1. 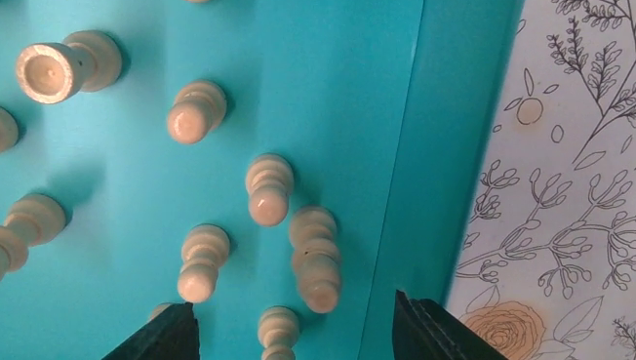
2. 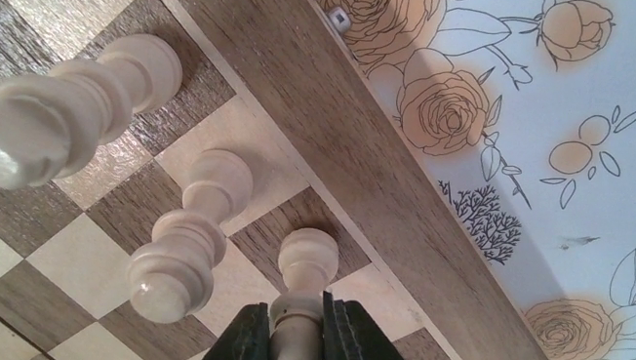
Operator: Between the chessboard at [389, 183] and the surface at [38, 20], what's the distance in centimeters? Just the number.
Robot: 9.5
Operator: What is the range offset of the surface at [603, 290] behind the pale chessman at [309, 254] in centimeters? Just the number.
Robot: 4.5
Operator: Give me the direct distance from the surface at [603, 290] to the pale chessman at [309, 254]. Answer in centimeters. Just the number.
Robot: 11.6
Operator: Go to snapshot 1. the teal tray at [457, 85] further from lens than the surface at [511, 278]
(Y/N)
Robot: N
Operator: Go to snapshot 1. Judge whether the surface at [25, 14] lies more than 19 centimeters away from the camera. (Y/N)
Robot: N
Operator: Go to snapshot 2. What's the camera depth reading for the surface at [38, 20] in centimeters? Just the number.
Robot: 9.5
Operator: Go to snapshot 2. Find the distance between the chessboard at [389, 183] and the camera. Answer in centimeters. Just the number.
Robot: 11.2
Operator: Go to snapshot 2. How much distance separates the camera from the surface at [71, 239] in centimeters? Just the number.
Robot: 12.3
